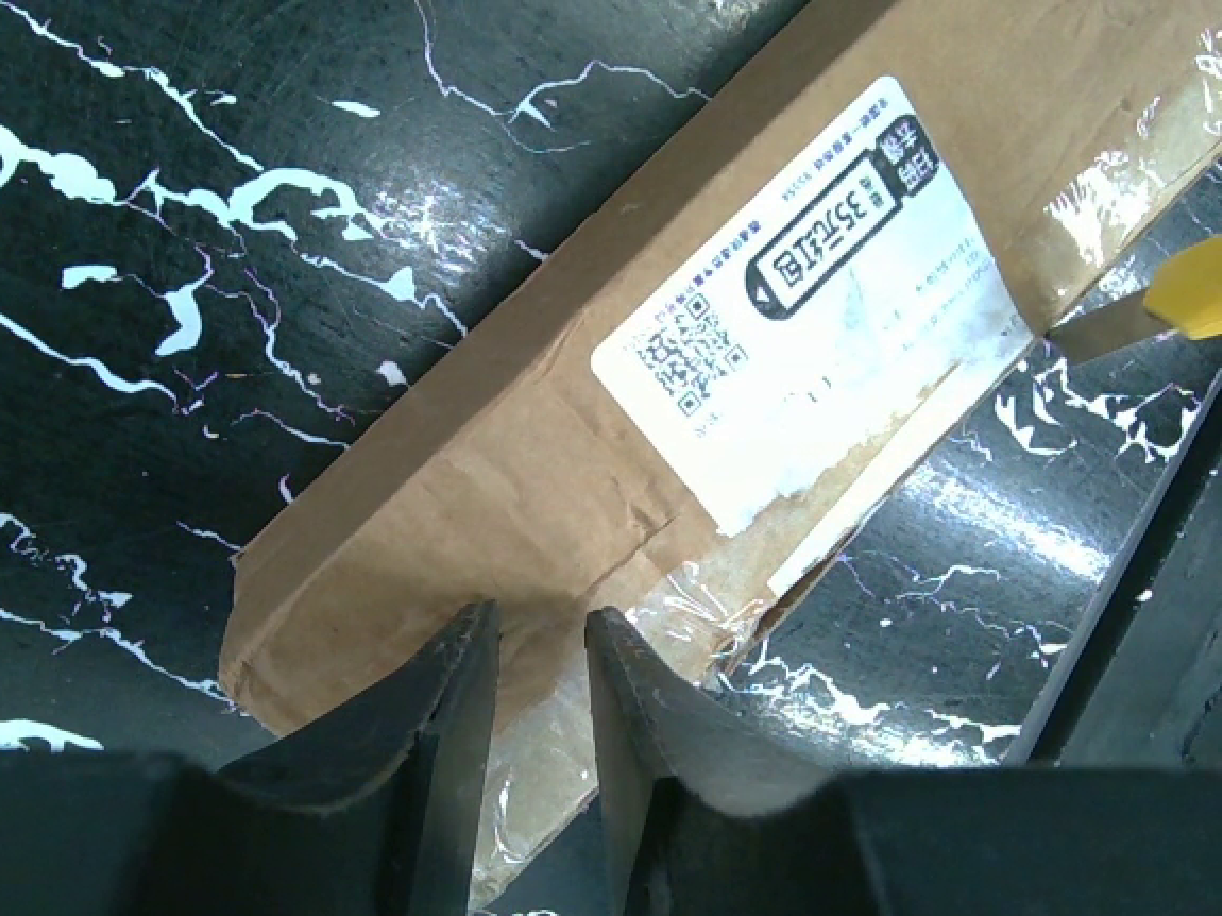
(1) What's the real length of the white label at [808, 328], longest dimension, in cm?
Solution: I make the white label at [808, 328] about 7.5 centimetres.
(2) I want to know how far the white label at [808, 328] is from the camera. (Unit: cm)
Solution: Roughly 15.1 centimetres from the viewpoint.
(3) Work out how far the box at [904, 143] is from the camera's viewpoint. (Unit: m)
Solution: I'd estimate 0.148 metres.
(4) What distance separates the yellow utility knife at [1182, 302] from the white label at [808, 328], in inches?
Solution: approx 2.4 inches
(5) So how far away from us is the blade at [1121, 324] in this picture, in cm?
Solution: Depth: 15.5 centimetres.
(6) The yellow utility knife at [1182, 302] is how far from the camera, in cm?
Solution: The camera is 14.0 centimetres from the yellow utility knife at [1182, 302].
